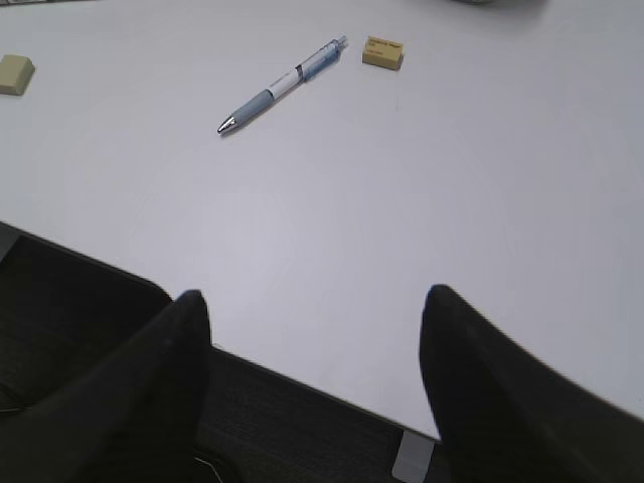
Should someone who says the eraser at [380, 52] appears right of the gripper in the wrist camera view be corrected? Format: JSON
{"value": "no"}

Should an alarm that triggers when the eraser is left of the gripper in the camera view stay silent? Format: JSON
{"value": "yes"}

